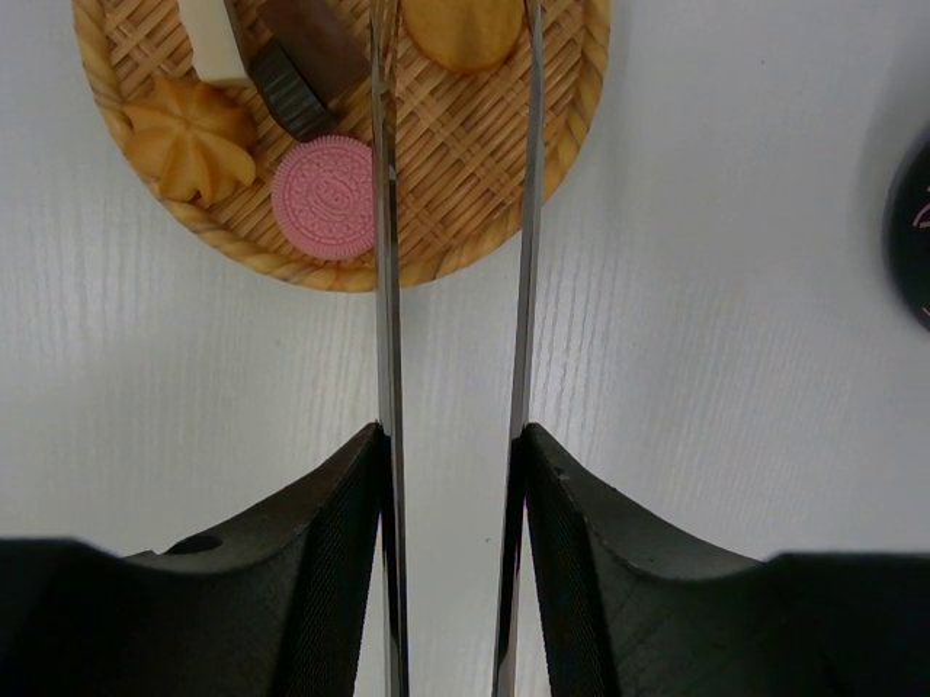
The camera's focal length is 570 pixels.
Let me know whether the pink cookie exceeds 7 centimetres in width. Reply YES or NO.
NO
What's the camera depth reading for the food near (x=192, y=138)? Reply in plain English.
It's roughly 18.7 centimetres from the lens.
